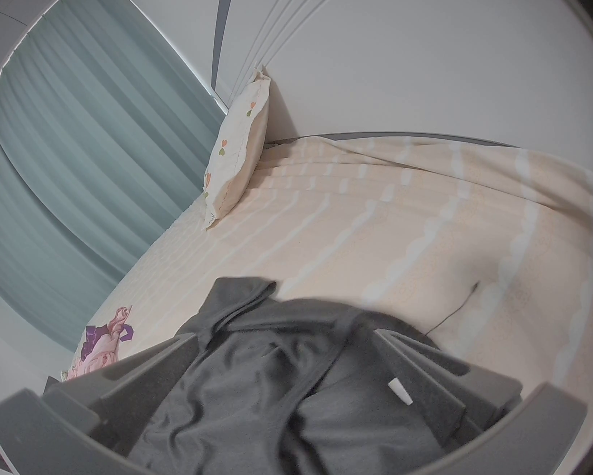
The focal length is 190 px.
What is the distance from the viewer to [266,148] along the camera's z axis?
2.297 ft

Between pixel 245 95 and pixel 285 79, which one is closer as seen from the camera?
pixel 285 79

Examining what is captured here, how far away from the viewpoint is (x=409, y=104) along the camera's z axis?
19.7cm

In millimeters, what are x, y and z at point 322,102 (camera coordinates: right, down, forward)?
(56, -268, 327)

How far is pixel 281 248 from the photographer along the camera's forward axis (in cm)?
26.1

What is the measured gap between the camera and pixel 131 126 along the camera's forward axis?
0.890 m

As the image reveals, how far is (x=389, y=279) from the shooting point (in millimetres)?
155

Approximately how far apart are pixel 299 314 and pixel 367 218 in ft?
0.445

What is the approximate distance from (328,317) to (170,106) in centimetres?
157.4

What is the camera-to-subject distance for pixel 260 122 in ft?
1.437

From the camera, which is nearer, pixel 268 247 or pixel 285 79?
pixel 268 247

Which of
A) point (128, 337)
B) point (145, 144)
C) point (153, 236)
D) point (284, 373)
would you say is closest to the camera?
point (284, 373)

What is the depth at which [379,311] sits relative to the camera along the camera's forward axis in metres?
0.140

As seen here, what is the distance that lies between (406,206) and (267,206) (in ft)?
0.857

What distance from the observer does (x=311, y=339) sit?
0.469 feet

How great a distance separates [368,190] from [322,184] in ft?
0.303

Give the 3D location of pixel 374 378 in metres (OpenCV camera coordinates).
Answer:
(0.052, 0.090, 0.099)

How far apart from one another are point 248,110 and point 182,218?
2.179 feet

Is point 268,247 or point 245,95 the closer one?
point 268,247

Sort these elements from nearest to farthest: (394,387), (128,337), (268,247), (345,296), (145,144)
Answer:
(394,387), (345,296), (268,247), (128,337), (145,144)

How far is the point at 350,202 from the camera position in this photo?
25.0 cm

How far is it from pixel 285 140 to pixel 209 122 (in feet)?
3.177

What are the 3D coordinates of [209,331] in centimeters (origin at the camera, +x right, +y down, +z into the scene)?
(-9.5, 10.5, 18.1)
